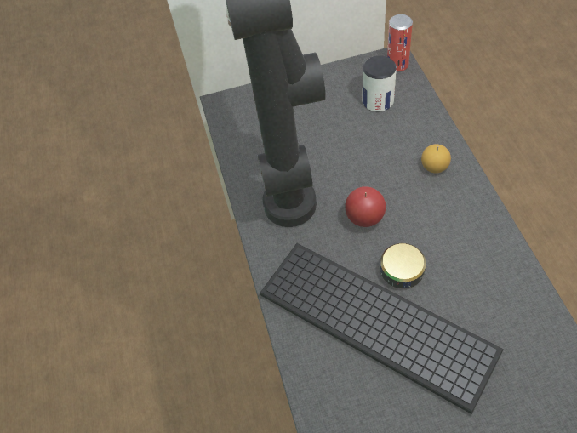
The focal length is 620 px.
Weighing the spot at pixel (24,326) against the spot at pixel (418,321) for camera distance, the nearer is the spot at pixel (418,321).
Looking through the camera, the can @ (402,265) is about 45.8 inches away.
The keyboard @ (385,327) is at a depth of 44.0 inches.
The spot at pixel (306,157) lies at roughly 46.1 inches from the camera.
The spot at pixel (362,200) has a depth from the camera of 47.6 inches.
The picture puts the spot at pixel (396,283) at a depth of 45.7 inches.
